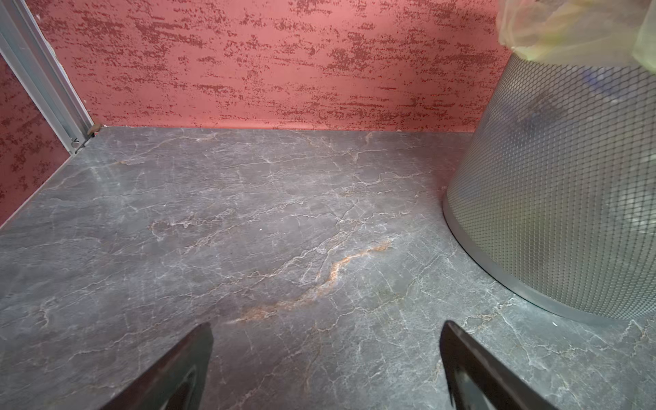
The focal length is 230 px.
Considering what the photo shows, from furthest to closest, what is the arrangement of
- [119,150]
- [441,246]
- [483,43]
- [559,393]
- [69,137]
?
[483,43] > [69,137] > [119,150] > [441,246] > [559,393]

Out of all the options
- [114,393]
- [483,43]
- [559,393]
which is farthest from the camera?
[483,43]

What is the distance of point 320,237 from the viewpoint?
25.3 cm

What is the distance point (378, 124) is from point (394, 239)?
0.904 feet

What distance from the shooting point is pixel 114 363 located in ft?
0.518

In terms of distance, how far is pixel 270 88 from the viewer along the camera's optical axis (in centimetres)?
39.1

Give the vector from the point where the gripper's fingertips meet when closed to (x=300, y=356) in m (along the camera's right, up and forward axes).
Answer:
(-0.018, -0.057, 0.079)

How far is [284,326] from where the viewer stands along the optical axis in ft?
0.613

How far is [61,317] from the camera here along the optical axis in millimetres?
173

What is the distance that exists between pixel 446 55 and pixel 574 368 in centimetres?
43.0

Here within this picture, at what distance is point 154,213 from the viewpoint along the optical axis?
25.1cm

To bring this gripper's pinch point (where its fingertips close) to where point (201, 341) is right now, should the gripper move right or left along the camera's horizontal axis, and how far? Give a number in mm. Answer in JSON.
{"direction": "left", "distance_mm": 46}

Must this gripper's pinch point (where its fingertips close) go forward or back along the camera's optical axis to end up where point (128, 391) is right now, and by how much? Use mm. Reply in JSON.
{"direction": "back", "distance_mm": 32}

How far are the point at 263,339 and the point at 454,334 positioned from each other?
0.472 feet

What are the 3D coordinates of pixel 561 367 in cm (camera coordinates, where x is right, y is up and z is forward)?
(19.3, -12.6, 18.8)

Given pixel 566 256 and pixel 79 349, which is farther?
pixel 566 256

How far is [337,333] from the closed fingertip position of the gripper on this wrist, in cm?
10.5

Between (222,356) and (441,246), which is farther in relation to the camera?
(441,246)

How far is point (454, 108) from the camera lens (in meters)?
0.479

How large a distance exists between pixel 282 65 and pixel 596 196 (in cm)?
39.1

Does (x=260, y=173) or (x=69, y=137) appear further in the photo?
(x=69, y=137)

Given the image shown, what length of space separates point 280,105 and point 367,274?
0.319 metres

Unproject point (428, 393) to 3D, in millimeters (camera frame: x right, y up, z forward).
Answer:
(75, -128, 166)

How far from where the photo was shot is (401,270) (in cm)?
23.6

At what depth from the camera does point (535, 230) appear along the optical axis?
0.201 metres

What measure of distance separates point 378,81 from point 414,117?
0.117m

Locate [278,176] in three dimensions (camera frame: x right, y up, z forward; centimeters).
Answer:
(-6.5, 3.4, 31.8)
